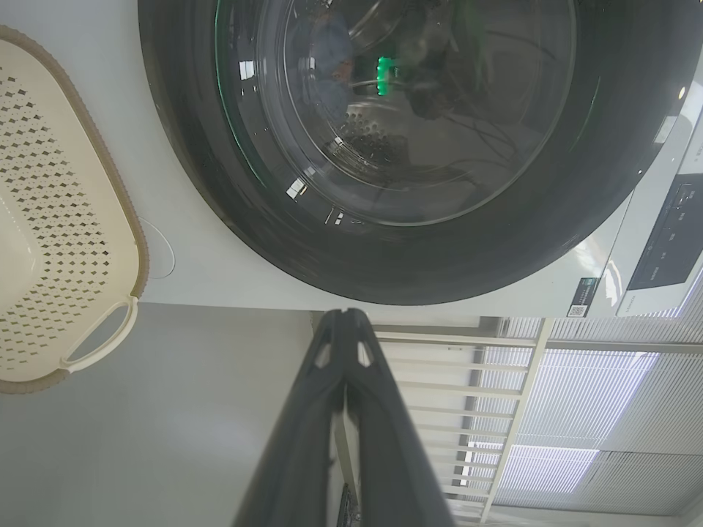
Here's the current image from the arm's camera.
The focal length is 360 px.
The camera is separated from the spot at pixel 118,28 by 328 mm.
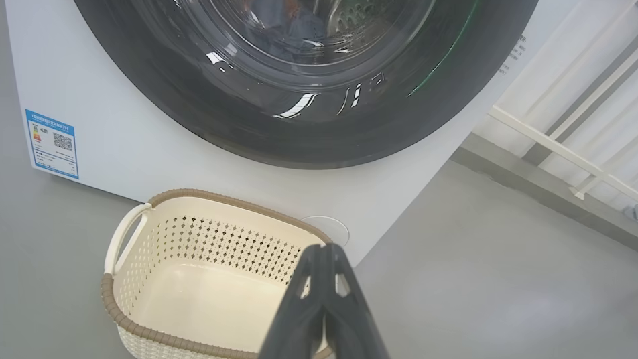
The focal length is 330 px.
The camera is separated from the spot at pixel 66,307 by 423 mm.
